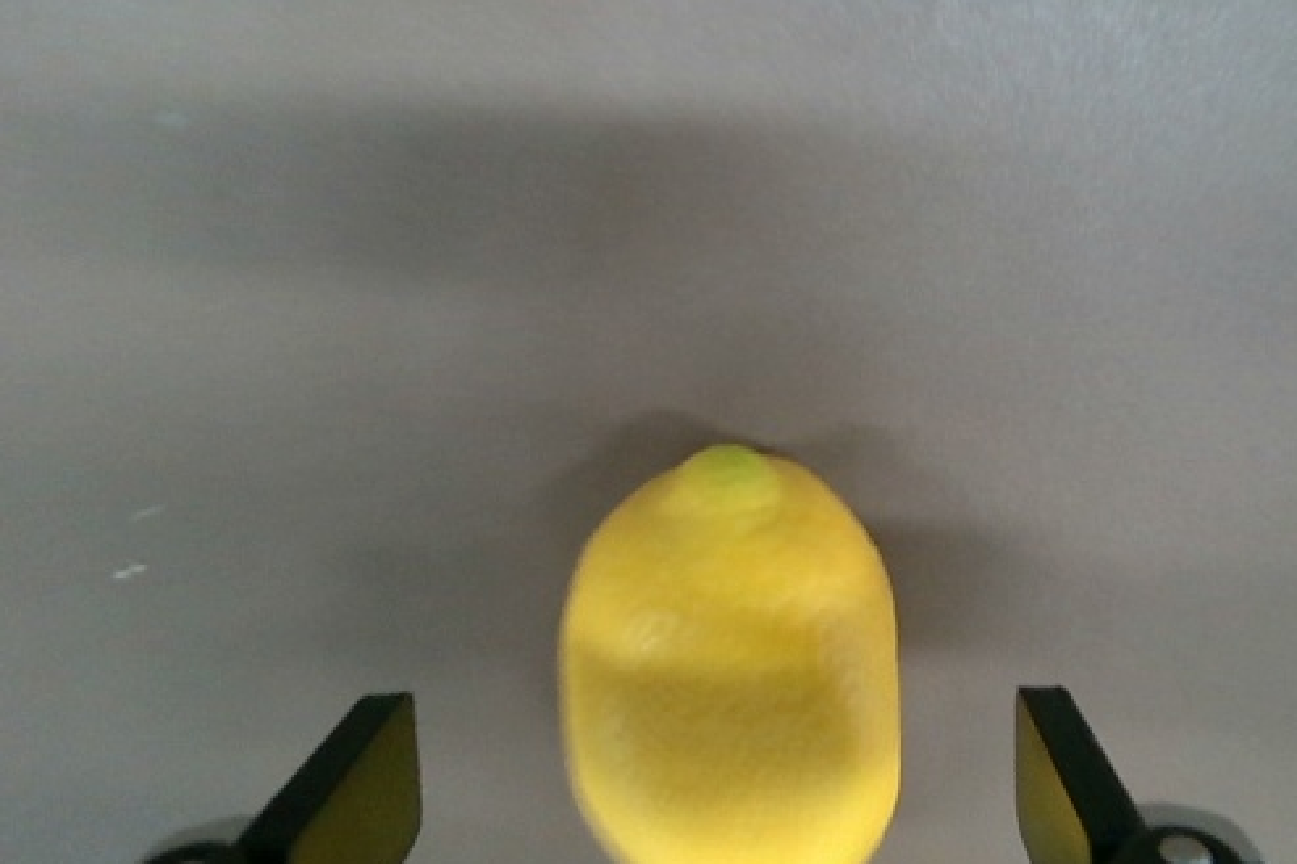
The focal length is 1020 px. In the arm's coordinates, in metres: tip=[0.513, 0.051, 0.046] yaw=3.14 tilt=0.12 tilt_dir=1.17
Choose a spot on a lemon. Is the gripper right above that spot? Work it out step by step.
Lemon: pixel (731, 689)
Going straight down, the gripper lands at: (716, 707)
Gap right in the picture ~ 0.002 m
Gap up in the picture ~ 0.004 m
Picture right, in the arm's axes = (cos(yaw), sin(yaw)) = (cos(3.14), sin(3.14)) = (-1.000, 0.002)
Picture up, in the arm's axes = (-sin(yaw), cos(yaw)) = (-0.002, -1.000)
Move = gap right * picture right + gap up * picture up = 0.002 * (-1.000, 0.002) + 0.004 * (-0.002, -1.000) = (-0.002, -0.004) m
Goal = tip + move = (0.513, 0.051) + (-0.002, -0.004) = (0.511, 0.047) m
Length of the move = sqrt((-0.002)**2 + (-0.004)**2) = 0.004 m
Lined up (within 0.02 m)? 0.004 < 0.02, so yes
